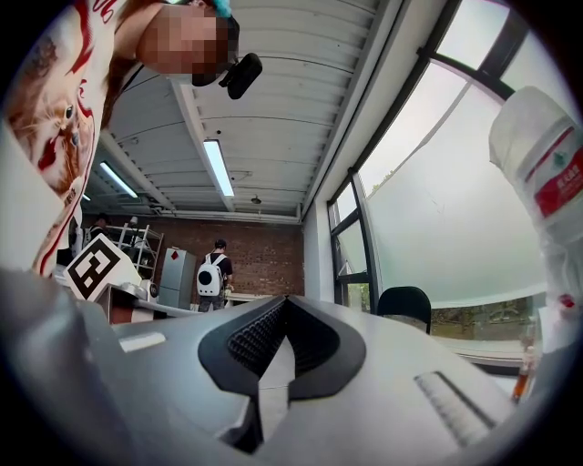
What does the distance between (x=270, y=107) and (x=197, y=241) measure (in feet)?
10.491

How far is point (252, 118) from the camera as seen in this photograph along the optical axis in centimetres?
136.5

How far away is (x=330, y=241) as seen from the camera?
2.315 metres

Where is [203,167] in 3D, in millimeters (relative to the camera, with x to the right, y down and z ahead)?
(-1499, -1136, 2060)

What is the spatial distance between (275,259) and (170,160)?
291.8cm

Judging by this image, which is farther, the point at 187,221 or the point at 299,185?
the point at 187,221

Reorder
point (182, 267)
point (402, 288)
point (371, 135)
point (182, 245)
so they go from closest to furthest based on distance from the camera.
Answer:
point (402, 288) → point (371, 135) → point (182, 267) → point (182, 245)

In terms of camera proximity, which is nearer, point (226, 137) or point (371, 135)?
point (371, 135)

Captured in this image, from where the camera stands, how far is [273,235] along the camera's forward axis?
335.5 centimetres

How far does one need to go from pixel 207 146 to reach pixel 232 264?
243.7cm

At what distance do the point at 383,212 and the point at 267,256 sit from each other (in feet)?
8.319

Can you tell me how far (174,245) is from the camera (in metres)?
2.923

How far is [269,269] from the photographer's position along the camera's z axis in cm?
306.5

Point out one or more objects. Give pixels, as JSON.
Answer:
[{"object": "white backpack", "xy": [211, 274]}]

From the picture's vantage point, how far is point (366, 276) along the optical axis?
53.80 inches

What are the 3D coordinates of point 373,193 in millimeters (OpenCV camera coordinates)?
(960, -435, 1390)

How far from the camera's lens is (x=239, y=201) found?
3.117m

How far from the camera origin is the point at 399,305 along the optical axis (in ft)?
2.144
